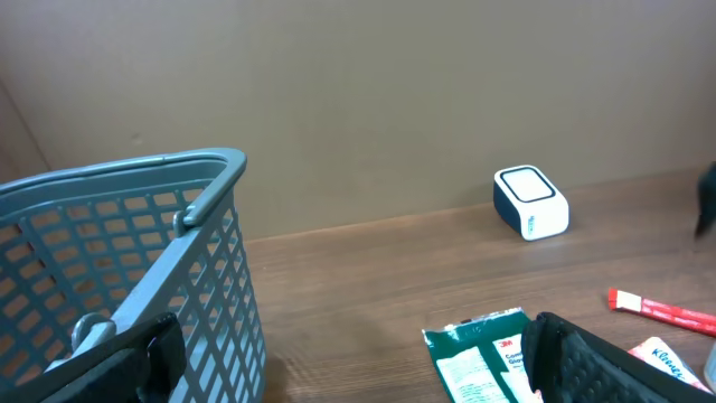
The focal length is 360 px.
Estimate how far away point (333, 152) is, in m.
0.693
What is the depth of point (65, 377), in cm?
6.1
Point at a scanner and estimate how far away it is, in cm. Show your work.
Position in the image: (531, 202)
Edges: (499, 171), (559, 234)
Apparent span = sqrt((559 - 499)^2 + (234 - 171)^2) = 87 px
Actual span ≈ 14.9 cm
Distance = focal length * actual span / apparent span = 360 * 14.9 / 87 = 61.7 cm
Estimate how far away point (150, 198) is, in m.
0.404
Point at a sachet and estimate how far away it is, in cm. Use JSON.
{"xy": [666, 314], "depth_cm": 43.5}
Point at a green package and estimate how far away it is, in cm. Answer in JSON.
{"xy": [476, 353], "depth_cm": 42.3}
